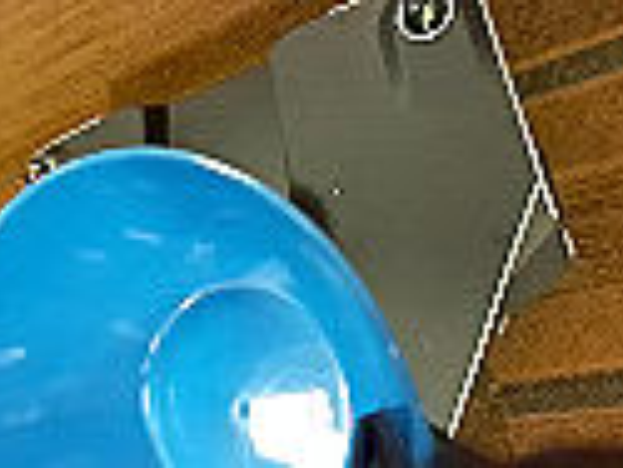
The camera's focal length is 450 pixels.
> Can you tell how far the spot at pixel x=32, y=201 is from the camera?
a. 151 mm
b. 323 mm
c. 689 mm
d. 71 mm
a.
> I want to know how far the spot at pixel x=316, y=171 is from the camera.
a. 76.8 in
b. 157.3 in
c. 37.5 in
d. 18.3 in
d.
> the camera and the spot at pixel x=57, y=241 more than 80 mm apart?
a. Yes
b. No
a.
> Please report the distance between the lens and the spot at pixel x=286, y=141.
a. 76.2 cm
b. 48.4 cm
b.
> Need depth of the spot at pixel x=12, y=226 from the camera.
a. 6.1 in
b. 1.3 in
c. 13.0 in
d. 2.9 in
a.
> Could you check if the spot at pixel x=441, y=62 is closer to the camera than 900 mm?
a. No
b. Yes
b.
